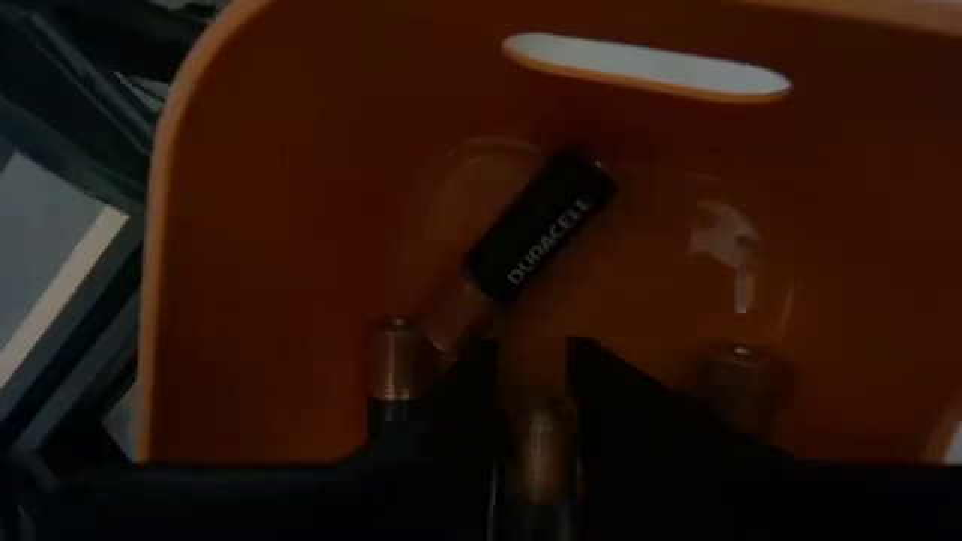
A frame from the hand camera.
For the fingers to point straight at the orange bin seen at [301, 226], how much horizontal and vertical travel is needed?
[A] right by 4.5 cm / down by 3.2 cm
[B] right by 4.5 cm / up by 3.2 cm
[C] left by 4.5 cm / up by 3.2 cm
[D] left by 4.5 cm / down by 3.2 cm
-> [C]
